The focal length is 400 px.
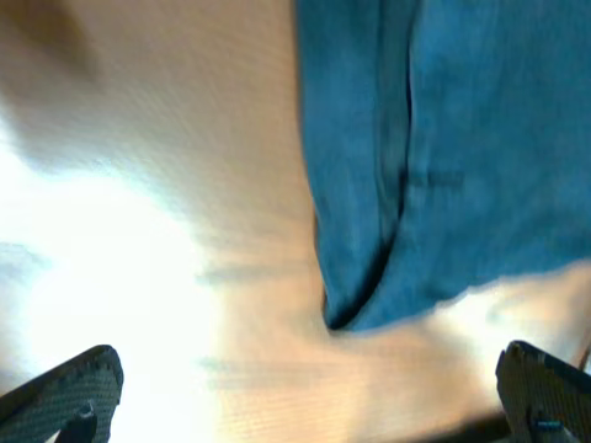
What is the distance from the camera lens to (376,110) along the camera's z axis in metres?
0.193

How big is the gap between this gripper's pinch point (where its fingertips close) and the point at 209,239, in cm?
10.4

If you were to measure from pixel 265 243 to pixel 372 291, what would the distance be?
0.091m

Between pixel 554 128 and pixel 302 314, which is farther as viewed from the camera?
pixel 554 128

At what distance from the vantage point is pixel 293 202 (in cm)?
19.8

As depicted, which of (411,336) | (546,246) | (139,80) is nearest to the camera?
(139,80)

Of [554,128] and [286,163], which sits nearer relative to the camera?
[286,163]

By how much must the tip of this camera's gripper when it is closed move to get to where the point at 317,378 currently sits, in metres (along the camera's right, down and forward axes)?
(0.012, 0.074, 0.179)

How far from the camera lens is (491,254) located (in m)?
0.300

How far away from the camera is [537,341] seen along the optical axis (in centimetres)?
42.0

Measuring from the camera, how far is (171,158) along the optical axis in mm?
162

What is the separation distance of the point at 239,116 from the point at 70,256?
0.291 feet

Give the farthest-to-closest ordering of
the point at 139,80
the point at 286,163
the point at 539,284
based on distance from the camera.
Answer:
the point at 539,284 > the point at 286,163 > the point at 139,80

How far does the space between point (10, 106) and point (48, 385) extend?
10.4 cm

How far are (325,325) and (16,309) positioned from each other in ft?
0.529

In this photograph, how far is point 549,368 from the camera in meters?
0.077

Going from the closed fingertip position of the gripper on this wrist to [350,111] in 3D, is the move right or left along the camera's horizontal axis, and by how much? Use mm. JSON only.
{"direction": "right", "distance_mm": 23}

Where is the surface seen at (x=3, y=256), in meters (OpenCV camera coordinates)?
(-0.109, 0.013, 0.153)

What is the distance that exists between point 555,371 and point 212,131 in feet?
0.456

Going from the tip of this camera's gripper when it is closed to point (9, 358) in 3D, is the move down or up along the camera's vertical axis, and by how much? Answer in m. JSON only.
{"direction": "down", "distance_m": 0.024}

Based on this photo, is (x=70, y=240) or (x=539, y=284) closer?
(x=70, y=240)

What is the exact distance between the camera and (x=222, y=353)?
0.224 meters

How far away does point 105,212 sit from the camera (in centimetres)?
16.1

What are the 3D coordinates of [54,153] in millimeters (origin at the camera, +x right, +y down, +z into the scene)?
(-85, -24, 144)

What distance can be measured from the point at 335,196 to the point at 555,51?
0.530 feet

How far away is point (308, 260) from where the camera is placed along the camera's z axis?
22.0 centimetres

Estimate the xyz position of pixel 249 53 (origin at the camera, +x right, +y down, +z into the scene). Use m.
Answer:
(-0.018, -0.065, 0.156)
